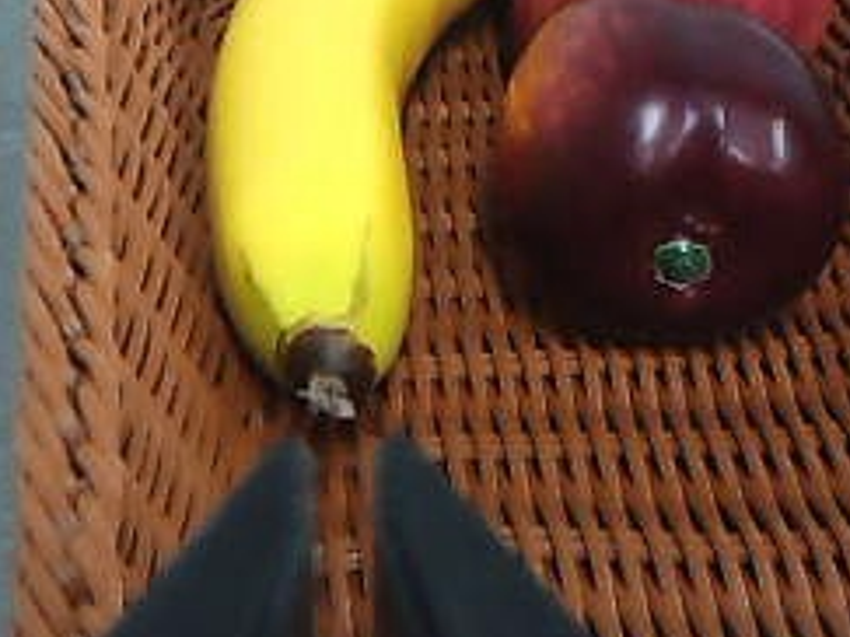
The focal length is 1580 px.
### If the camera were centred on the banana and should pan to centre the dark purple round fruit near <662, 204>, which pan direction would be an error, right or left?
left

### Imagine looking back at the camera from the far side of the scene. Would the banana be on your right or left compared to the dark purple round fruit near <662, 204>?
right

